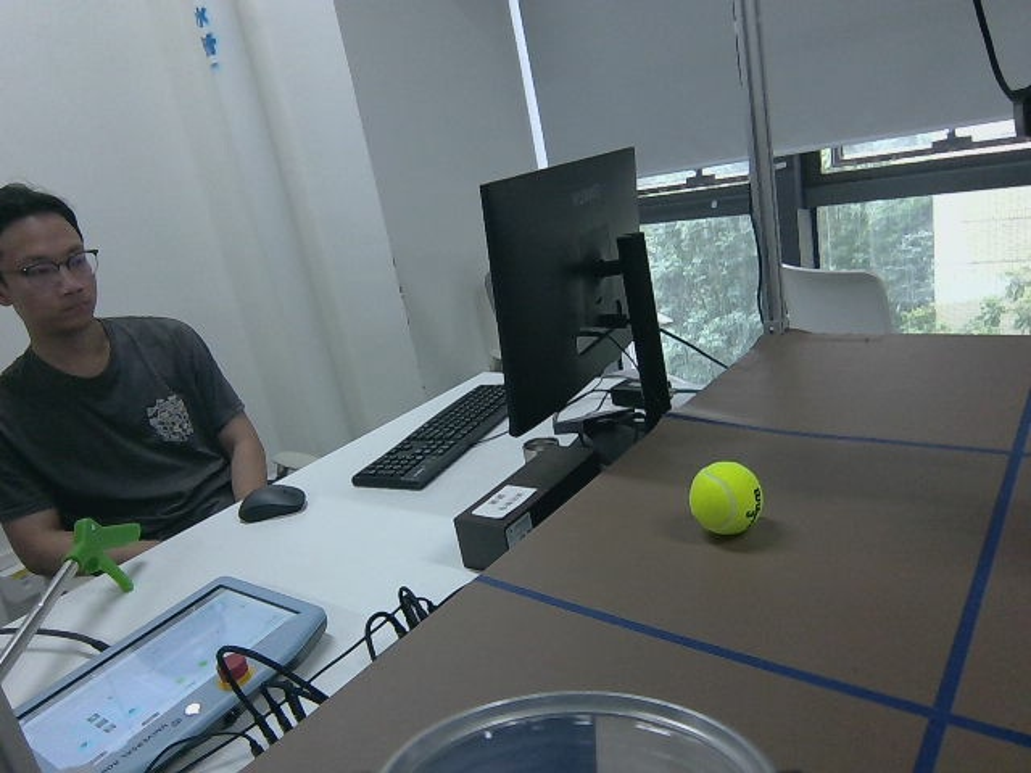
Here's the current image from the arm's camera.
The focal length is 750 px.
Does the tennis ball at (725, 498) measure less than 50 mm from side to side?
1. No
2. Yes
1

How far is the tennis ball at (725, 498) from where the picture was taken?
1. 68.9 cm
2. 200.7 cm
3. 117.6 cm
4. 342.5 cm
1

